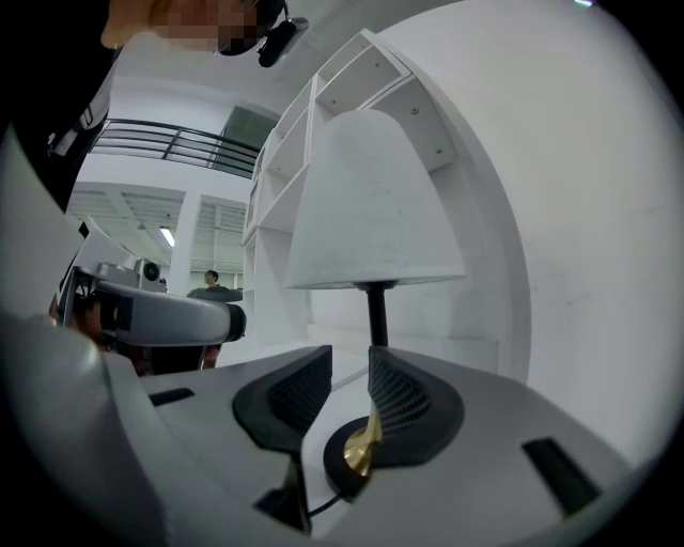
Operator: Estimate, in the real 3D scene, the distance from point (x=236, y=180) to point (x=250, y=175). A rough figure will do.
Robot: approx. 477mm
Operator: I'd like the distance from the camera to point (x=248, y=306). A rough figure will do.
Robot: approx. 728mm
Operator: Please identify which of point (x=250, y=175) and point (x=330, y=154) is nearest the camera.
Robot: point (x=330, y=154)
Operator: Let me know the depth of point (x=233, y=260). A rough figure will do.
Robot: approx. 4401mm
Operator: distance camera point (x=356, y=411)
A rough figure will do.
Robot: approx. 223mm
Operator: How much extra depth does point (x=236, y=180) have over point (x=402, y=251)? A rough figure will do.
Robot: approx. 1843mm
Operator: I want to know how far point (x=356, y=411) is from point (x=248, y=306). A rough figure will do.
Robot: approx. 721mm
